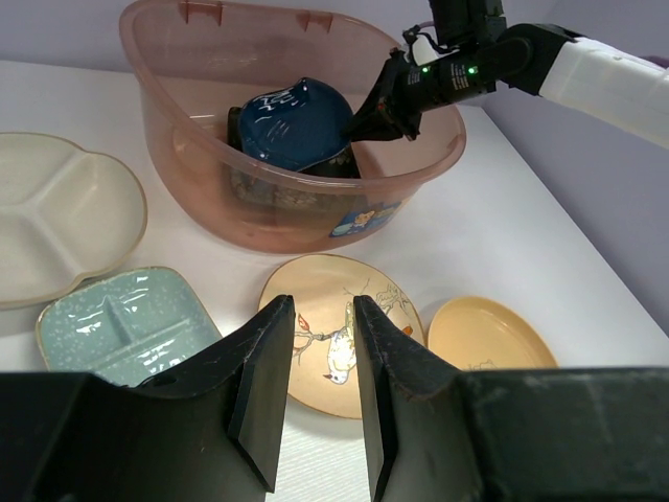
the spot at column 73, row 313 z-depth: 361 mm
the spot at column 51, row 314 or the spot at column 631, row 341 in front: the spot at column 51, row 314
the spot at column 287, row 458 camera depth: 376 mm
